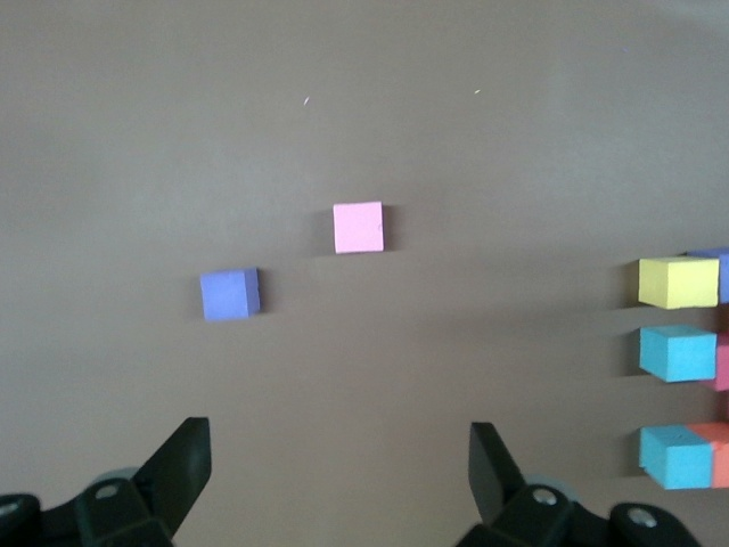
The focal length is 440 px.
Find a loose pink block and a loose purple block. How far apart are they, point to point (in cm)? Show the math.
Loose pink block: pixel (358, 228), depth ~ 54.7 cm
Loose purple block: pixel (229, 294), depth ~ 56.5 cm
Difference in the image plane ~ 18.5 cm
Depth difference = 56.5 - 54.7 = 1.8 cm
Distance = sqrt(difference in the image plane**2 + depth difference**2) = sqrt(18.5**2 + 1.8**2) = 18.6 cm
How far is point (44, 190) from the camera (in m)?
0.611
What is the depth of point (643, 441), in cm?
63.2
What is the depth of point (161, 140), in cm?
59.9
